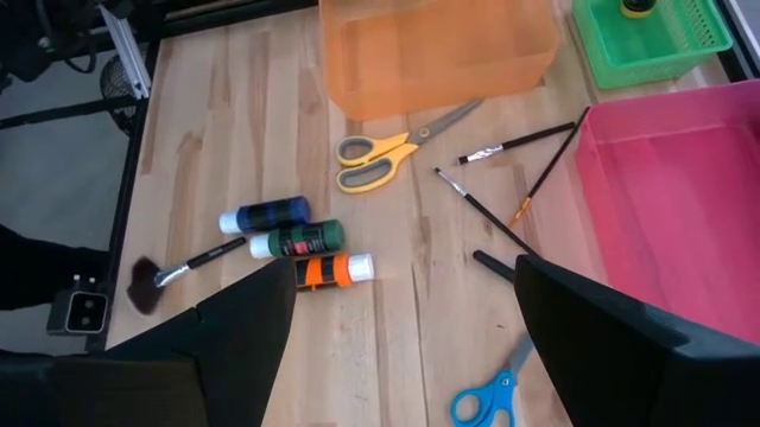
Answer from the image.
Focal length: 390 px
To swap the places of the cylindrical orange bottle at 336,271 and the blue scissors, which way in the image must the blue scissors move, right or left?
Left.
To help someone find the cylindrical orange bottle at 336,271, should I tell them to look right of the blue scissors in the image?
No.
